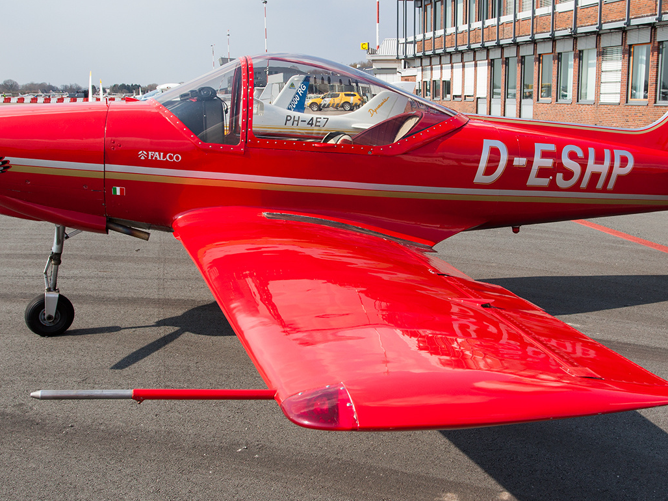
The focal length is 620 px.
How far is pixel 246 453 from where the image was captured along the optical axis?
339 centimetres

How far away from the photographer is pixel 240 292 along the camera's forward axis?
3.24 metres

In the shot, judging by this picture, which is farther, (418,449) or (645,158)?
(645,158)

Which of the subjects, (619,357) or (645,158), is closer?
(619,357)

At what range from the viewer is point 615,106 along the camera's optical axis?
23.9m

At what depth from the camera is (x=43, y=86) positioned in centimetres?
6121

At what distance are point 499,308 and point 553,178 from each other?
88.1 inches

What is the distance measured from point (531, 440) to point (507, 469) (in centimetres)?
36

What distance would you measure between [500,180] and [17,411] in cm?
375

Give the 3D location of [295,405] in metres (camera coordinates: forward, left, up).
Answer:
(2.13, 0.13, -0.52)

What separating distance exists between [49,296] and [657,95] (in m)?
22.4

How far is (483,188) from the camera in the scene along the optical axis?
16.5 feet

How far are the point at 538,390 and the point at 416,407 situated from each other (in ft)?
1.49

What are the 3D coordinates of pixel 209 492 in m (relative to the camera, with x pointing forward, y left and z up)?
(3.07, 0.59, -1.15)

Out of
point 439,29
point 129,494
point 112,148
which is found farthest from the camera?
point 439,29

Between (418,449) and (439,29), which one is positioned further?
(439,29)

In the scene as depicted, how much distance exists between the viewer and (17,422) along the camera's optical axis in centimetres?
374

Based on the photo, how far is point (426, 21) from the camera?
42.0 m

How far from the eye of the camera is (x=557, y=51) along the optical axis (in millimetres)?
27400

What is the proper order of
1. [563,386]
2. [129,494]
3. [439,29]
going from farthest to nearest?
[439,29] → [129,494] → [563,386]

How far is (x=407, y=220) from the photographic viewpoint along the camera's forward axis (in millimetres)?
5011

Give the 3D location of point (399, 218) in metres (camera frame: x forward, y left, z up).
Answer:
(4.98, -0.53, 0.26)

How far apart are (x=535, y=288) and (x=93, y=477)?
4.33m
